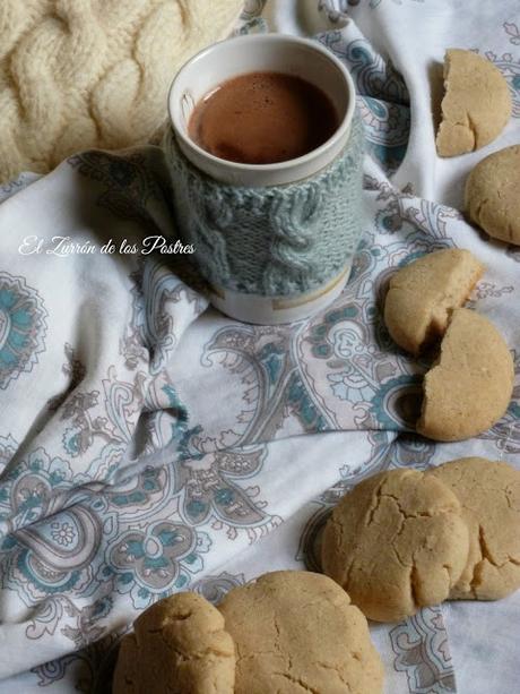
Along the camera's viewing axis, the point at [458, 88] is 26.9 inches out.
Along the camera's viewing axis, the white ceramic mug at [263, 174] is 22.4 inches out.
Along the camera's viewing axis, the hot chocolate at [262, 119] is 23.5 inches out.
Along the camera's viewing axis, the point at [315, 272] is 24.4 inches out.
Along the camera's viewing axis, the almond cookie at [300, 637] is 21.4 inches out.
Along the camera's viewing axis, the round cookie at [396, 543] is 22.2 inches out.
